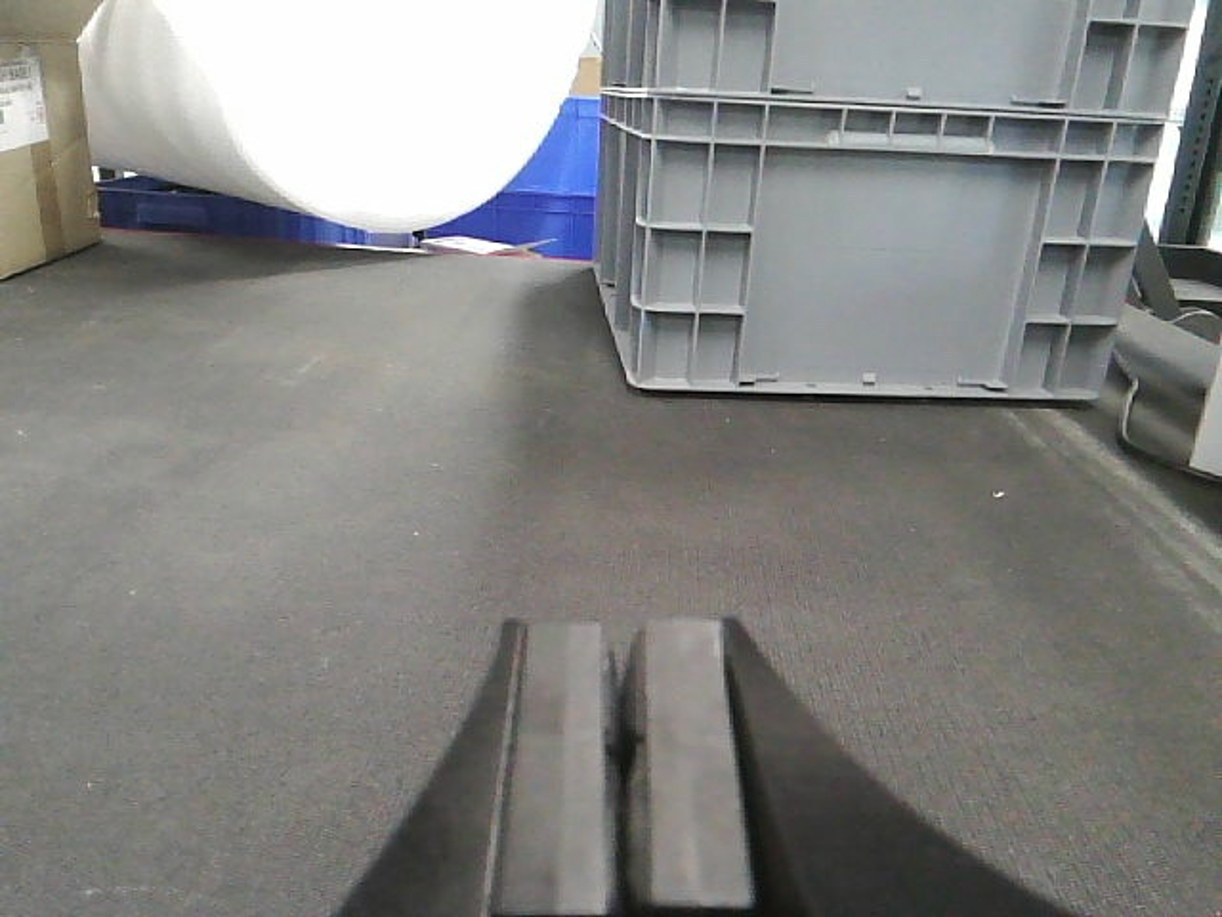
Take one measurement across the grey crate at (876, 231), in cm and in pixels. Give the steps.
Real span ≈ 22.0 cm
Opposite edges: (868, 394), (883, 110)
Span in pixels = √((883 - 868)² + (394 - 110)²) = 284 px
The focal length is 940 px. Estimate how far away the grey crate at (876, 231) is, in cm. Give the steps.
Depth = focal length · real span / span in pixels = 940 · 22.0 / 284 = 72.8 cm
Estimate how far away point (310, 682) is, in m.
0.392
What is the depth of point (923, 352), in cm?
76.9
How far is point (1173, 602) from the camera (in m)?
0.493
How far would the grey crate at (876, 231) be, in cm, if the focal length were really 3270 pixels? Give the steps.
Depth = focal length · real span / span in pixels = 3270 · 22.0 / 284 = 253.3 cm
